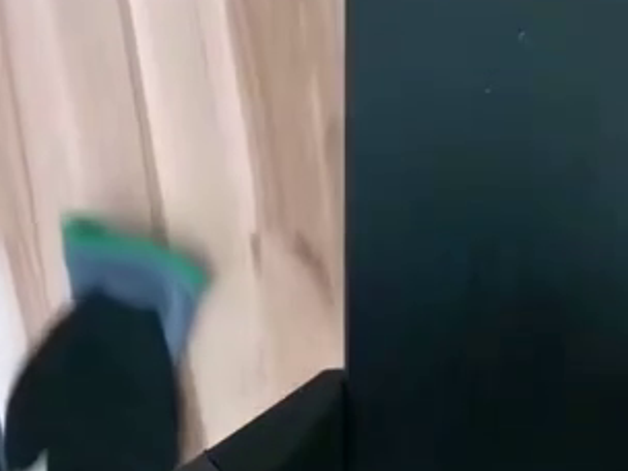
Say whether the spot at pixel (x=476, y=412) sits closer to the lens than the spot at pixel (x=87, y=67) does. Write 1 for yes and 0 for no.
1
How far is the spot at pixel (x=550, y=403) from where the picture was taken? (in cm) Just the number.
9.0
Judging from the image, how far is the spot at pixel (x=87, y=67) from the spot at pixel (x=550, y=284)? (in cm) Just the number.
30.1
